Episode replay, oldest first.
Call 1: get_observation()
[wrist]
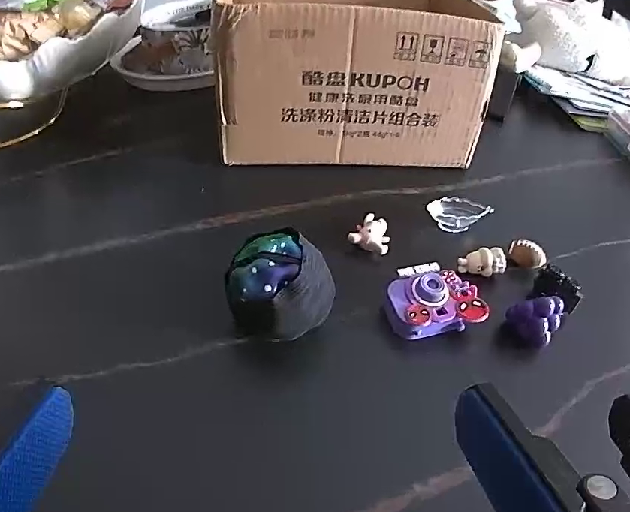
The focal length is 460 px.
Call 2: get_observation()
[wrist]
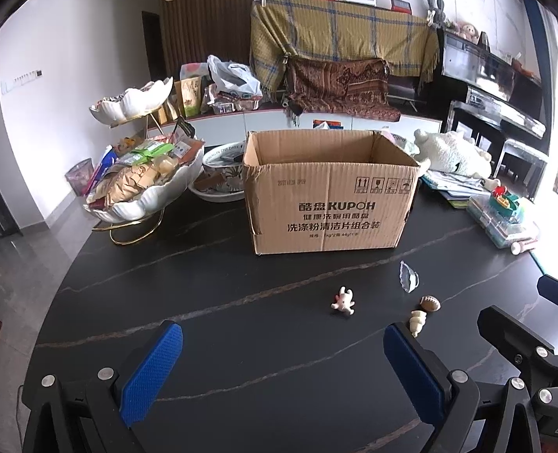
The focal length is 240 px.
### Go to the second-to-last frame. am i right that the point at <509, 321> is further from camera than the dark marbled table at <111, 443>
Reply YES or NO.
YES

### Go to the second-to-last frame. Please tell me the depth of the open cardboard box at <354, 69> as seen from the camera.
It's roughly 0.345 meters from the lens.

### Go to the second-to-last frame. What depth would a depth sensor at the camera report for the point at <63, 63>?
0.370 meters, roughly.

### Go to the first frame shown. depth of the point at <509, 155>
About 0.460 meters from the camera.

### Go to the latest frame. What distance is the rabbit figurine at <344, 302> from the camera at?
0.287 meters, roughly.

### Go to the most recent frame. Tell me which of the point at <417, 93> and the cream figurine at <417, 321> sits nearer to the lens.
The cream figurine at <417, 321> is closer.

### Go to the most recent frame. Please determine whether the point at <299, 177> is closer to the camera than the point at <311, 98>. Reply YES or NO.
YES

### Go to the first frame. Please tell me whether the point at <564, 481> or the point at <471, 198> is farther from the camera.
The farther one is the point at <471, 198>.

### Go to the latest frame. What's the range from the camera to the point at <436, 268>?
The depth is 0.335 meters.

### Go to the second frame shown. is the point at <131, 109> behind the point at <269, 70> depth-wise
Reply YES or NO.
NO

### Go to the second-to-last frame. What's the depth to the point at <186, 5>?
Roughly 0.574 meters.

